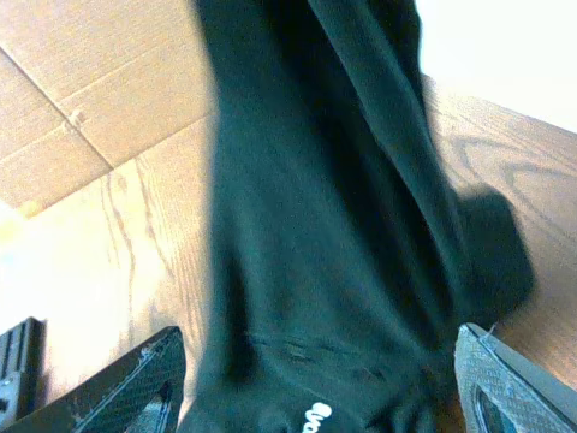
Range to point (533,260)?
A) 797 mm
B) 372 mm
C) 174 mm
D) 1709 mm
B)
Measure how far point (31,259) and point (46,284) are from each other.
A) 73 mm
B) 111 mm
B)
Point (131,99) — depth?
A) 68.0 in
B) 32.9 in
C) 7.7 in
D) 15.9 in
B)
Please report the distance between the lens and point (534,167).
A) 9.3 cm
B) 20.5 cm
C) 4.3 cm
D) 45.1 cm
D)
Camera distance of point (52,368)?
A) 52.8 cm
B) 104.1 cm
A)
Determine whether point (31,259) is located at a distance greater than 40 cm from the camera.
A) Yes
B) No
A)
